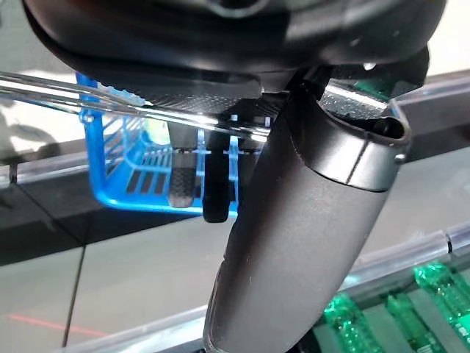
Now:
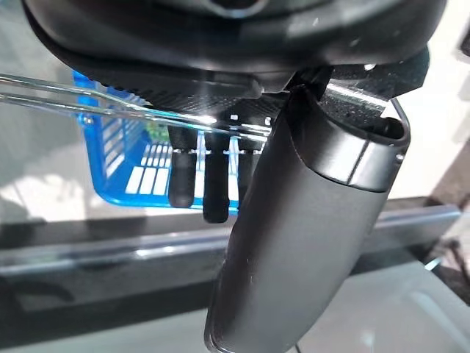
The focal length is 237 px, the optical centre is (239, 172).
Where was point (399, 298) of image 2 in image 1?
[449, 176]
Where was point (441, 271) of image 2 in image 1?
out of view
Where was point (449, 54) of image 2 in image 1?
out of view
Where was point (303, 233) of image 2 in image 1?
moved
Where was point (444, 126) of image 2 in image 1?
out of view
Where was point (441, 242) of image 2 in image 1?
out of view
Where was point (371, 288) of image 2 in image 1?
[416, 169]
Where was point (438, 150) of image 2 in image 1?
out of view
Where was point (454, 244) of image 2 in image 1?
out of view
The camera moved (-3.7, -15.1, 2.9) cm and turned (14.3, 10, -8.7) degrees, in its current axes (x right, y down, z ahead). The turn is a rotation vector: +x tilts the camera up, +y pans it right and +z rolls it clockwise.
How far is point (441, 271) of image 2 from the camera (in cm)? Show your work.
Match in image 1: out of view, so can't triangulate
Depth by eye ~ 120.3 cm
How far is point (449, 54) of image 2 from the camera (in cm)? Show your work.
Match in image 1: out of view, so can't triangulate
Depth by eye ~ 71.7 cm
